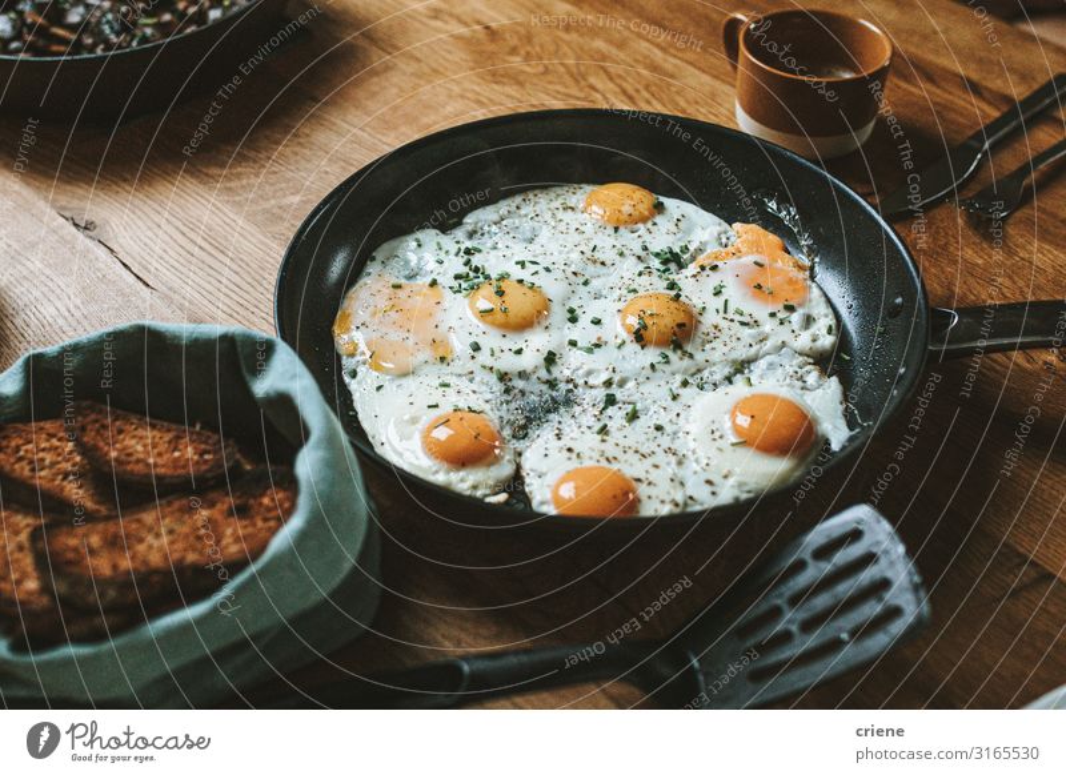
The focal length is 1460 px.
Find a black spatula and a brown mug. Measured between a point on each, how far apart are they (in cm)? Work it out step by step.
Black spatula: pixel (718, 645), depth ≈ 58.8 cm
Brown mug: pixel (808, 77), depth ≈ 79.4 cm
Gap in the image plane ≈ 28.2 cm
Depth gap = 79.4 - 58.8 = 20.6 cm
Total distance = √(gap in the image plane² + depth gap²) = √(28.2² + 20.6²) = 34.9 cm
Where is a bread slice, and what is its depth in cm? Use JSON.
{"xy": [168, 546], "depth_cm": 56.0}
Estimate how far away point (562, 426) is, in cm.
67.3
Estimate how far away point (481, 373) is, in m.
0.696
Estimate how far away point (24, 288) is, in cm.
74.4
